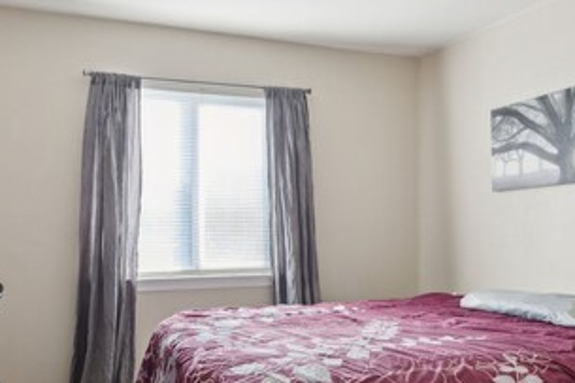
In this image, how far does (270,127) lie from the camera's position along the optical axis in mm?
4112

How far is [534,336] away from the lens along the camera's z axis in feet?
8.51

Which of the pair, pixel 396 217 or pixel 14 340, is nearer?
pixel 14 340

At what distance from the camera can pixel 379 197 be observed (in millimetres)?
4573

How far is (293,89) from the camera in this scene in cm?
422

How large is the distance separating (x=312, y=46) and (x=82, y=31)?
5.43 feet

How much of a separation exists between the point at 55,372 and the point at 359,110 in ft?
9.40

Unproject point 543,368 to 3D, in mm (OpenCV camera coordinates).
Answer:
(953, 664, 2158)

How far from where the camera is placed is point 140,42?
3.87m

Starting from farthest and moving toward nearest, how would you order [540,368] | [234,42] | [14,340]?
[234,42] > [14,340] > [540,368]

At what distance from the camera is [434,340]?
2.53 meters

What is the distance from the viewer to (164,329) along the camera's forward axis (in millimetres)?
2983

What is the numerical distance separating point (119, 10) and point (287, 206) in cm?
169

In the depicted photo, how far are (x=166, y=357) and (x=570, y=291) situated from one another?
234 cm

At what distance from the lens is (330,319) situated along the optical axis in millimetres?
3135

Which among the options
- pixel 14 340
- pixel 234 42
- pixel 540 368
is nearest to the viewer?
pixel 540 368

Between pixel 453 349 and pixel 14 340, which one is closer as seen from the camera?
pixel 453 349

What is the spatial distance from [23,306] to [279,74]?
2.36 metres

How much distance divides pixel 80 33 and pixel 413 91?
259 cm

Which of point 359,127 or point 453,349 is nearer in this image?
point 453,349

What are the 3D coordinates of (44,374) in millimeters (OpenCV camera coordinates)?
(-1528, 1148, 3490)

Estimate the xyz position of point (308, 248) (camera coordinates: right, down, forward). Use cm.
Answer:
(14, 41, 412)

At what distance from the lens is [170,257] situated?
155 inches
